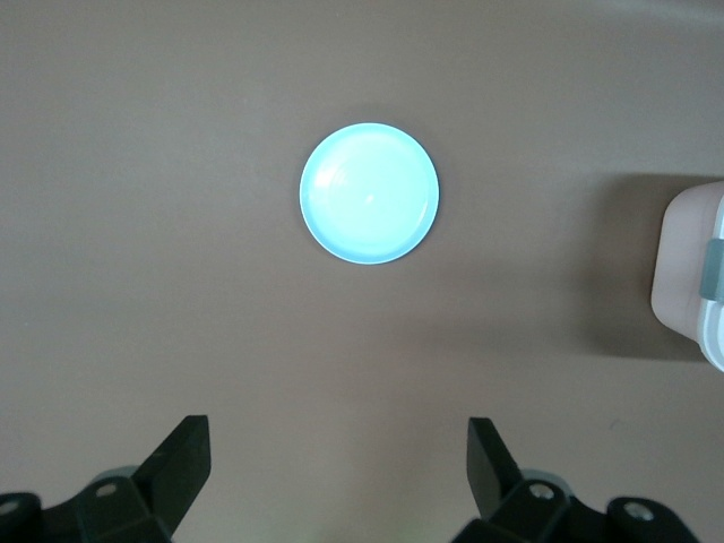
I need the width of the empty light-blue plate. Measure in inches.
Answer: 7.5 in
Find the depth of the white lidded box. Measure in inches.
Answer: 20.3 in
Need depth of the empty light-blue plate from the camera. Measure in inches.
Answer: 23.7 in
